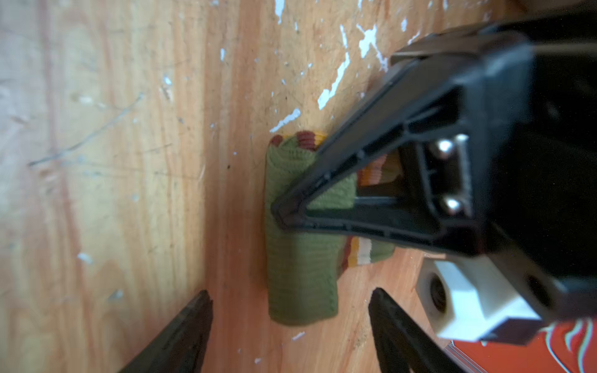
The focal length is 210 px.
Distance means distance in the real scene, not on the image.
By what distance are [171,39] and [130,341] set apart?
11.5cm

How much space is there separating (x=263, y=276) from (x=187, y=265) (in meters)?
0.04

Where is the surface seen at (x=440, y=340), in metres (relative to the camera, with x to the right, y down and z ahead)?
(0.326, 0.328, 0.456)

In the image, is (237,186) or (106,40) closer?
(106,40)

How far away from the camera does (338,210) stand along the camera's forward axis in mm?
93

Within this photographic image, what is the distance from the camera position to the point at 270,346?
143 millimetres

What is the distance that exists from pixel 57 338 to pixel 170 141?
0.08 metres

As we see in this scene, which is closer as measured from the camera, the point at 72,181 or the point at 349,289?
the point at 72,181

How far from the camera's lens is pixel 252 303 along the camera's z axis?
0.12 meters

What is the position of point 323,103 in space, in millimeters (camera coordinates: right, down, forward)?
(17, -38, 112)

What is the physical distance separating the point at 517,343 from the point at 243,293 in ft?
0.46

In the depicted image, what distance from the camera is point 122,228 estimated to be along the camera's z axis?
7.7cm

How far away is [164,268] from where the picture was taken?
90 millimetres

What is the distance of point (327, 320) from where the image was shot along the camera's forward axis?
0.574 feet

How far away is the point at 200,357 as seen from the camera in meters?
0.08

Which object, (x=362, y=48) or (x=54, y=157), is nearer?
(x=54, y=157)

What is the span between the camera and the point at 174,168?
8.1cm

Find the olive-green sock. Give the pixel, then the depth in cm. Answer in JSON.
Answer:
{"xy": [300, 274], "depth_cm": 9.9}
